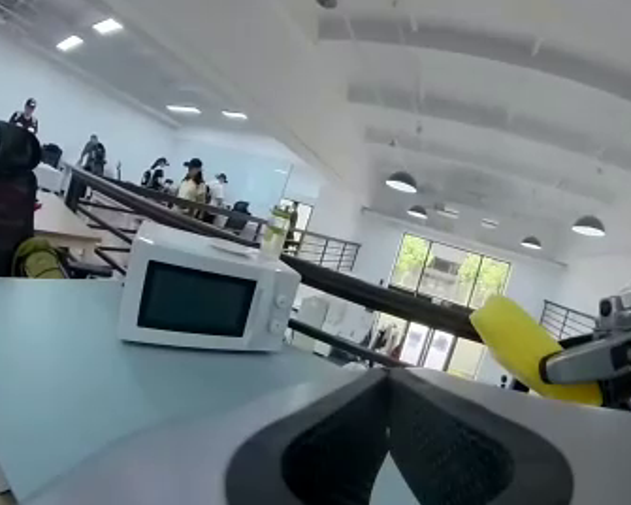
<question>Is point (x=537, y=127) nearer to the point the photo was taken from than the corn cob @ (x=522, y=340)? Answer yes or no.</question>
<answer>no</answer>
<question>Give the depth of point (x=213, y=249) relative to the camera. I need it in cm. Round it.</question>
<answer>Around 80 cm.</answer>
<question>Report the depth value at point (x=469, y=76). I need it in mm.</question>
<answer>That's 3042 mm.</answer>
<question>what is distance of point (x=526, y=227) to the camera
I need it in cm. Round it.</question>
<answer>I'd say 538 cm.</answer>
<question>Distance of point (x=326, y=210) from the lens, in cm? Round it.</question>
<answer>It's roughly 601 cm from the lens.</answer>
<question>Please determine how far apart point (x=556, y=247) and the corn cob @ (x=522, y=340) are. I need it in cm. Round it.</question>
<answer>~739 cm</answer>
